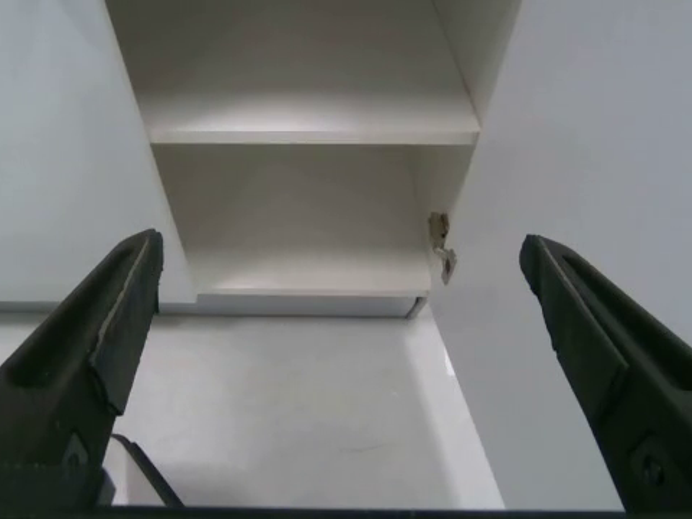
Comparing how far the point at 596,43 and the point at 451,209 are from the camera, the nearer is the point at 596,43.
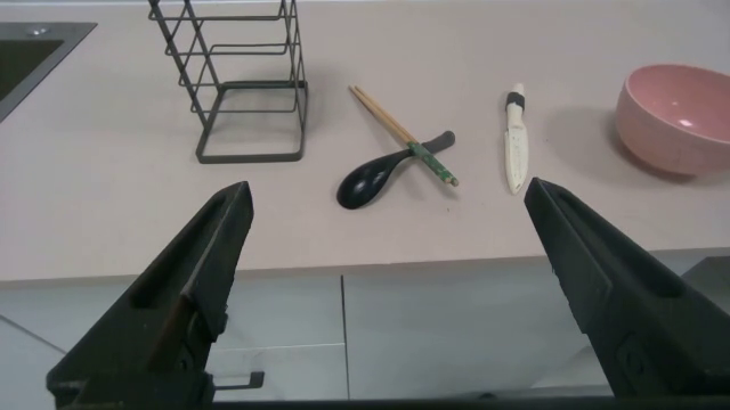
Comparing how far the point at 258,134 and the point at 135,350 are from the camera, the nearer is the point at 135,350.
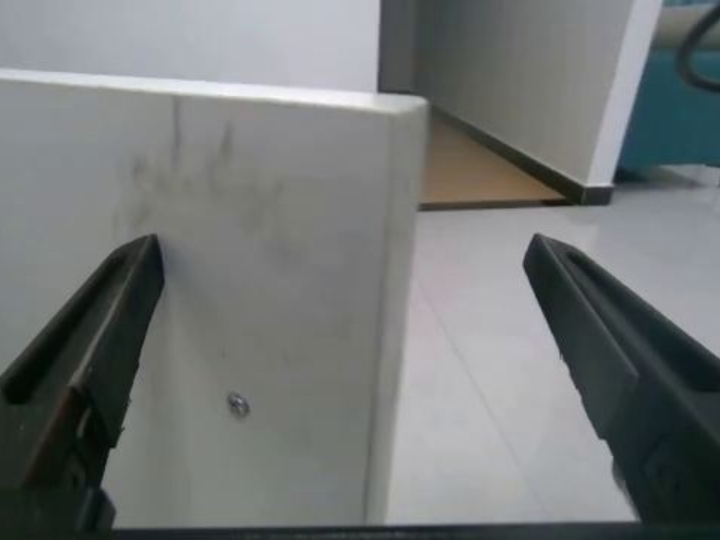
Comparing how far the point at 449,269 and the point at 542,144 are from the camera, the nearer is the point at 449,269.
